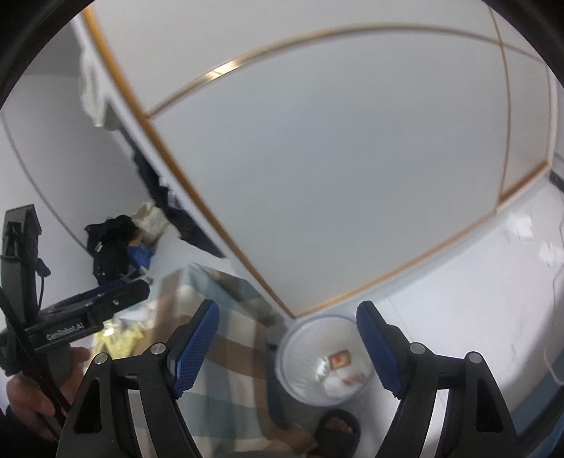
The spot at pixel (x=252, y=60) and the spot at pixel (x=146, y=378): which is further from the camera?
Options: the spot at pixel (x=252, y=60) | the spot at pixel (x=146, y=378)
-> the spot at pixel (x=252, y=60)
The spot at pixel (x=371, y=418) nearer to the lens than the spot at pixel (x=203, y=64)?
Options: No | Yes
-> No
What's the z-distance of the spot at pixel (x=417, y=237) from the camera?
Options: 282 mm | 465 mm
-> 465 mm
Can you measure the spot at pixel (x=203, y=64) to the spot at pixel (x=294, y=76)?
Options: 372 mm | 114 mm | 206 mm
-> 114 mm
Tell me the distance between the spot at pixel (x=417, y=237) and the spot at pixel (x=252, y=60).
Options: 1755 mm | 501 mm | 937 mm
-> 501 mm
which is deeper the spot at pixel (x=104, y=181) or the spot at pixel (x=294, y=76)
Options: the spot at pixel (x=294, y=76) | the spot at pixel (x=104, y=181)
-> the spot at pixel (x=104, y=181)
